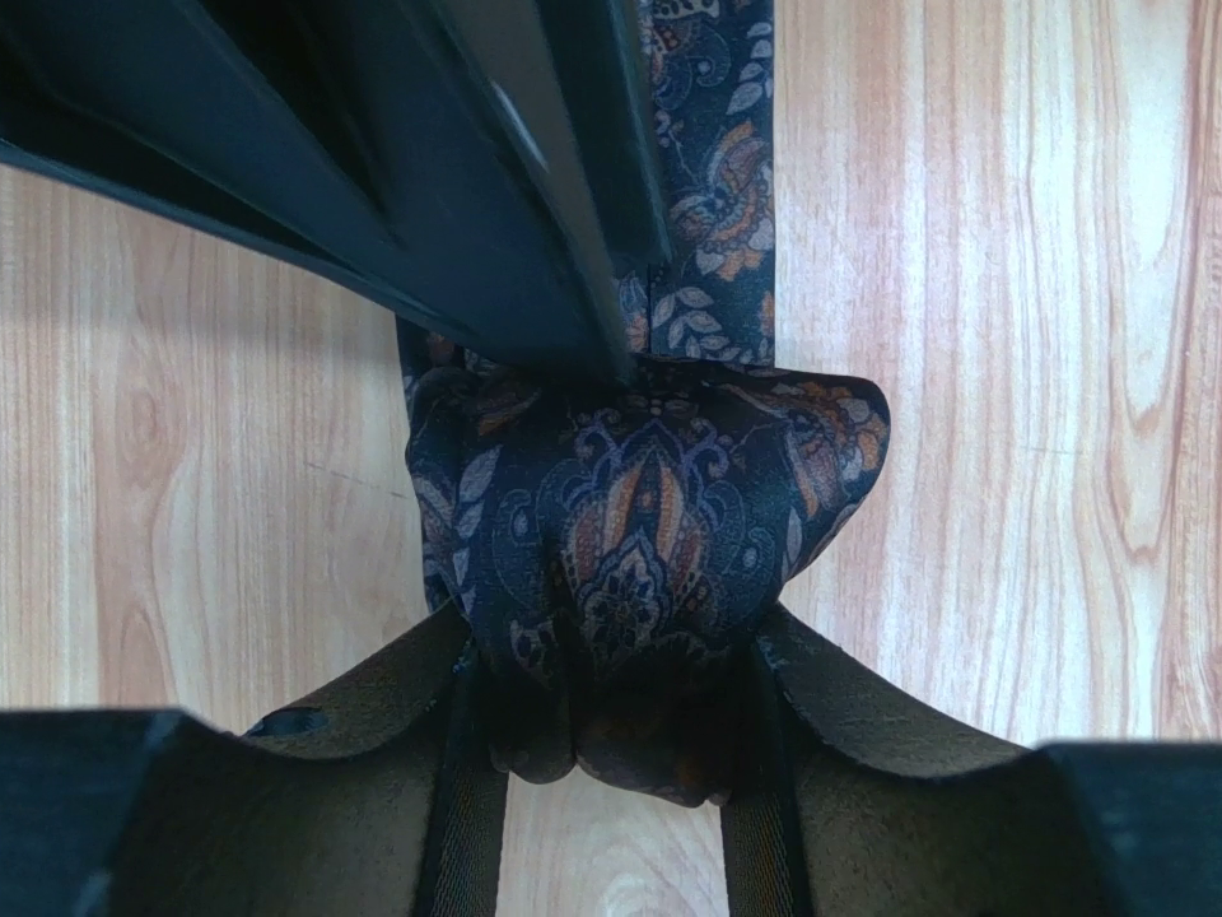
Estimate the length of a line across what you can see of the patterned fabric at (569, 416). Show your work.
Real size ≈ 6.3 cm
Opposite edges: (410, 440), (842, 377)
Size in the image = √((842 − 410)² + (440 − 377)²) = 437 px
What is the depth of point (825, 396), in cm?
11.7
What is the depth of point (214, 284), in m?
0.16
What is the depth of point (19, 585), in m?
0.16
